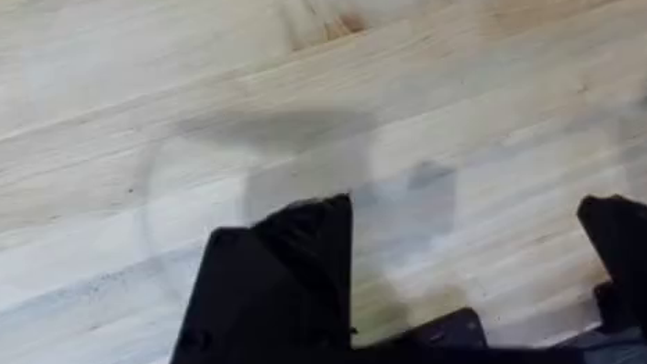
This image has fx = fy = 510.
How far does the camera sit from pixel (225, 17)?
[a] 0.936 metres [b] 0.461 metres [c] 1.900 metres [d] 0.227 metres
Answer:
[b] 0.461 metres
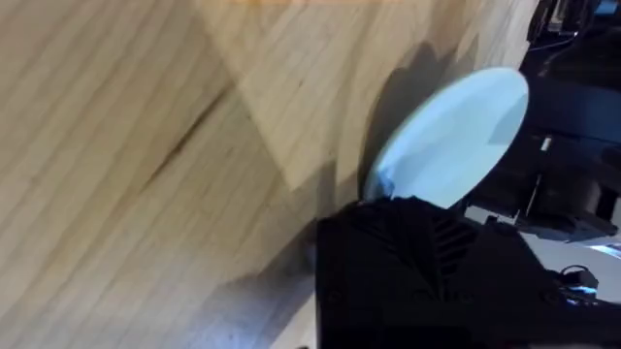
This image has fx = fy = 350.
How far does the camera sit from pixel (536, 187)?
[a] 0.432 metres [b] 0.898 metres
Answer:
[a] 0.432 metres
